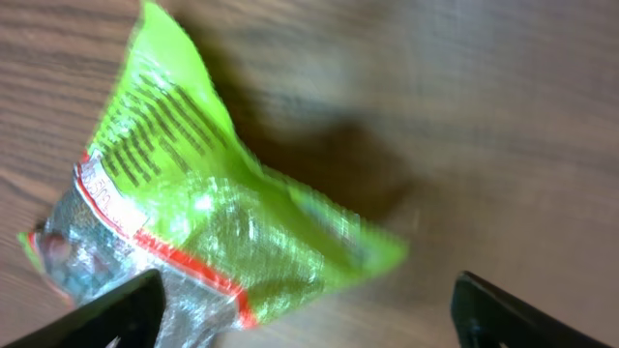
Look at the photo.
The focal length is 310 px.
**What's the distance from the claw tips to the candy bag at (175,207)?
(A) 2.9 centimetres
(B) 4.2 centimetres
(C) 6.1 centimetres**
(C) 6.1 centimetres

